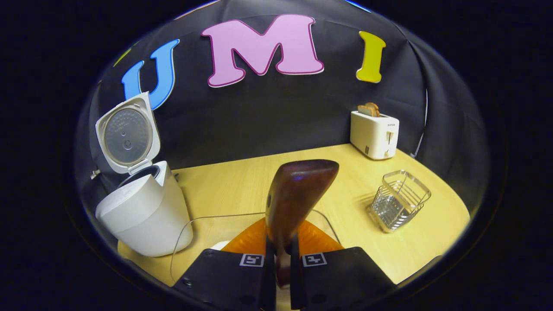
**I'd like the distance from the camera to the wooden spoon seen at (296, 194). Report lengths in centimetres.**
The image puts the wooden spoon seen at (296, 194) at a depth of 6.4 centimeters.

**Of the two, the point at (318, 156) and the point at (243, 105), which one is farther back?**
Of the pair the point at (318, 156) and the point at (243, 105), the one farther out is the point at (318, 156).

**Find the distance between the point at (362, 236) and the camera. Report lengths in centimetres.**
The distance from the camera to the point at (362, 236) is 19.1 centimeters.

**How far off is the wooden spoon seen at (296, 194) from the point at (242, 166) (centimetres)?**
The estimated distance from the wooden spoon seen at (296, 194) to the point at (242, 166) is 46.3 centimeters.

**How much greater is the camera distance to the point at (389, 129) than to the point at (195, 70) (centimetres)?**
The point at (389, 129) sits deeper in the scene than the point at (195, 70), by 6.6 centimeters.

